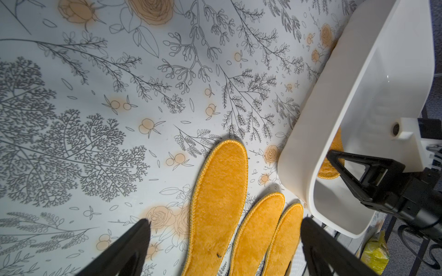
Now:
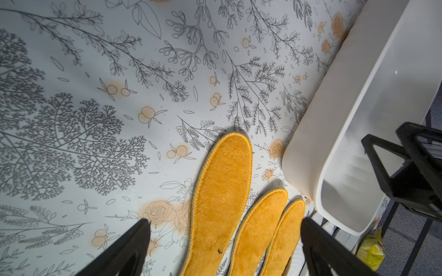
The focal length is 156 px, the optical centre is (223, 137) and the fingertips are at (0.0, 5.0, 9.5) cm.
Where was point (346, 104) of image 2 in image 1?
[334, 110]
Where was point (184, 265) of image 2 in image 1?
[184, 269]
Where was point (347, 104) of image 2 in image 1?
[335, 110]
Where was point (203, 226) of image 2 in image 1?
[202, 231]
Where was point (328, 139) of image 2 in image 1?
[318, 144]
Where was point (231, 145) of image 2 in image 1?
[227, 152]
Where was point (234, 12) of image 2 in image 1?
[225, 29]
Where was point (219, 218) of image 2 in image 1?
[217, 222]
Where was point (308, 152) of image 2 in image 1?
[301, 157]
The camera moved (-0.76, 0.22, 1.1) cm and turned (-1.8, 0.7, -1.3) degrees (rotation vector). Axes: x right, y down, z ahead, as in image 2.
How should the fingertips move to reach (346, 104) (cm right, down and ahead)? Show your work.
In image 1: (334, 110)
Lens distortion: small
Corrected for the turn = (334, 110) rotated by (1.8, -0.7, 1.3) degrees = (332, 108)
Parallax in x = 332 − 346 = -14 px
Pixels from centre = 332 − 223 = 109 px
Depth = (focal length × move right − pixels from centre × move ahead) ÷ parallax = (156 × (-0.76) − 109 × 1.1) ÷ (-14) = (-118.56 − 119.9) ÷ (-14) = -238.46 ÷ (-14) = 17.0 cm
Right of the camera ≈ 13.5 cm
Down from the camera ≈ -3.4 cm
From the fingertips = (right, down, depth) − fingertips = (13.5, -3.4, 17.0) − (0.0, 5.0, 9.5) = (13.5, -8.4, 7.5) cm
Between the fingers? no
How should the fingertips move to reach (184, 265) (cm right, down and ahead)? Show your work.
In image 1: (184, 269)
Lens distortion: small
Corrected for the turn = (184, 269) rotated by (1.8, -0.7, 1.3) degrees = (180, 260)
Parallax in y = 260 − 265 = -5 px, too small to triangulate
Depth by eye ≈ 18.7 cm
Right of the camera ≈ -4.7 cm
Down from the camera ≈ 14.5 cm
From the fingertips = (right, down, depth) − fingertips = (-4.7, 14.5, 18.7) − (0.0, 5.0, 9.5) = (-4.7, 9.5, 9.2) cm
Between the fingers? no
